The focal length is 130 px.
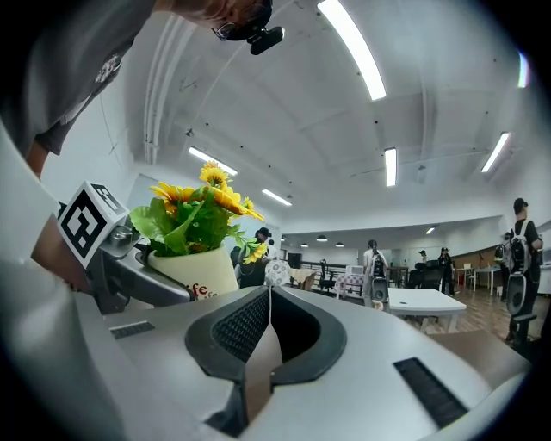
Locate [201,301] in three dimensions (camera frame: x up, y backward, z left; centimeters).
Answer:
(-5.2, -7.0, 4.6)

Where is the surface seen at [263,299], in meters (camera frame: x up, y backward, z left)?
(-0.064, -0.097, 0.008)

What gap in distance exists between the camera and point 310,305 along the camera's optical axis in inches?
2.95

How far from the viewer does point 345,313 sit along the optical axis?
60 mm

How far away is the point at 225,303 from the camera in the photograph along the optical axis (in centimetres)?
7.3

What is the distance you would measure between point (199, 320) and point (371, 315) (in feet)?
0.305

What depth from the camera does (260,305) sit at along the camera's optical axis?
0.304ft

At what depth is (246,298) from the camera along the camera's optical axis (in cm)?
8.4

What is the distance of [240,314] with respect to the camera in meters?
0.071

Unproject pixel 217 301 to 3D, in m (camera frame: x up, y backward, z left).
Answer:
(-0.054, -0.074, 0.037)

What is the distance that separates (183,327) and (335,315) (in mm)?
80

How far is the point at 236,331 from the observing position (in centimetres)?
6.3

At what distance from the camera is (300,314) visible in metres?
0.072

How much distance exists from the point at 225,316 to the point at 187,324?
0.021 meters

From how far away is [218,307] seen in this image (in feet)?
0.223
